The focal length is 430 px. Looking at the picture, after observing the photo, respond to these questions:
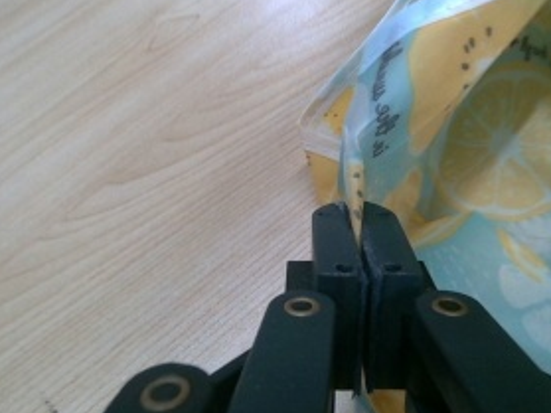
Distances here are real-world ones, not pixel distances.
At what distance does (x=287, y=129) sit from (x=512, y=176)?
0.294 feet

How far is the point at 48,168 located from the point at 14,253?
0.040m

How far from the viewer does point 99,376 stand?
0.153m

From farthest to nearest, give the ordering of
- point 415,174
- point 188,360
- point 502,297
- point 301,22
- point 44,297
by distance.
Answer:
point 301,22 > point 44,297 > point 188,360 > point 415,174 > point 502,297

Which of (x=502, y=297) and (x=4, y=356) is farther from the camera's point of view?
(x=4, y=356)

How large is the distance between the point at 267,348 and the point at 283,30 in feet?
0.586

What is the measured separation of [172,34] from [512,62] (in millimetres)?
157

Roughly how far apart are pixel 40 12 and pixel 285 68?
147 millimetres

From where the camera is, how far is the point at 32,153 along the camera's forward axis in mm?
202

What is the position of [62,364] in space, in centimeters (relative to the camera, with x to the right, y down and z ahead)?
(-7.7, 5.7, 15.8)

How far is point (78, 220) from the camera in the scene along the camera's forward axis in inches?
7.18

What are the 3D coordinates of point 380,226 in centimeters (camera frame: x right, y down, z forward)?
(2.3, 0.4, 9.3)

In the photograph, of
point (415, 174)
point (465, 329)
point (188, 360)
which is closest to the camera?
point (465, 329)

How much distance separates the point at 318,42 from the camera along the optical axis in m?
0.199

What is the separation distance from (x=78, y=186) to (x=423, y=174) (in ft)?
0.472

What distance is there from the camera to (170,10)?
0.226m

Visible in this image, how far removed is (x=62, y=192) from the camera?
190 mm

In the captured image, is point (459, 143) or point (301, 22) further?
point (301, 22)

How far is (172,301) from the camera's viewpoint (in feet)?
0.526

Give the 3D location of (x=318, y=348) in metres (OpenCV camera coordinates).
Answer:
(0.006, 0.021, 0.062)

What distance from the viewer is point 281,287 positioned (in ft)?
0.506

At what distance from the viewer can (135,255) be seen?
0.171 metres

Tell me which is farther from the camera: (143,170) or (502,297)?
(143,170)
